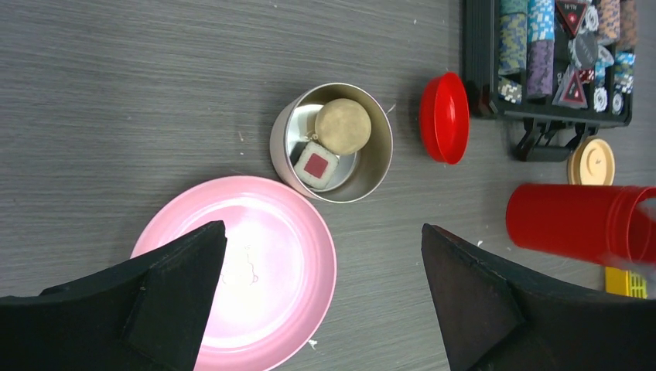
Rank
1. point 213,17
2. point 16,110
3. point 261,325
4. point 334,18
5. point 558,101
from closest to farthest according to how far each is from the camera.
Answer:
point 16,110
point 213,17
point 261,325
point 334,18
point 558,101

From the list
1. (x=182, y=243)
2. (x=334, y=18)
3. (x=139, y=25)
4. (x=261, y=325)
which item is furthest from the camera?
(x=334, y=18)

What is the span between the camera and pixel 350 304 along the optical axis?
40.3cm

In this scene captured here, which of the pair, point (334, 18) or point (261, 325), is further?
point (334, 18)

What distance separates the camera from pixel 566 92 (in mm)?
484

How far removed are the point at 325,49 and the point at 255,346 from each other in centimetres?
33.2

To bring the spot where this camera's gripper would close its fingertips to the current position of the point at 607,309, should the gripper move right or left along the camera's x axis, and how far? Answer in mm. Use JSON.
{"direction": "right", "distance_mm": 45}

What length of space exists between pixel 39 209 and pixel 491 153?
53.6 centimetres

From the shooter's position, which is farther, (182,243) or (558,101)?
(558,101)

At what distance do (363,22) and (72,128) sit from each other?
322 millimetres

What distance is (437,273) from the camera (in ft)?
0.413

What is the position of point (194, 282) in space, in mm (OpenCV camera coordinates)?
(-46, 33, 115)

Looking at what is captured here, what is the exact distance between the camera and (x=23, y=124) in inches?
10.66

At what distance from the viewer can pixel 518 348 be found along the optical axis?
2.89 inches

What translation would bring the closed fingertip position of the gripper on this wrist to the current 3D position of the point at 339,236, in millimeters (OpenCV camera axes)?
(16, 39, 244)

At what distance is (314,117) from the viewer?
36.8 centimetres

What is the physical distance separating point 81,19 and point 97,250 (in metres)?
0.201

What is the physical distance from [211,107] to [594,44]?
0.550 meters

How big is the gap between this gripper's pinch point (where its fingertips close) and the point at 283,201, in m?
0.200

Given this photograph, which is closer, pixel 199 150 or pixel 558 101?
pixel 199 150

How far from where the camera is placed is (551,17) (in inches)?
17.15

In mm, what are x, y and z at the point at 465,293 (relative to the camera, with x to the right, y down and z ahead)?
(42, 32, 102)

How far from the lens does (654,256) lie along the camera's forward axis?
413 millimetres

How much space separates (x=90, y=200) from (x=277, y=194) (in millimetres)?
165

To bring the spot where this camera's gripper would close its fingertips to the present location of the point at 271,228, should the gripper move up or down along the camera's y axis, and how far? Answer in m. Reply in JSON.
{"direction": "down", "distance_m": 0.025}

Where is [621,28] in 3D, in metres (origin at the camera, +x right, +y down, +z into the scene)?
(0.453, -0.245, 0.511)

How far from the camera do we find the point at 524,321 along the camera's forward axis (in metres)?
0.072
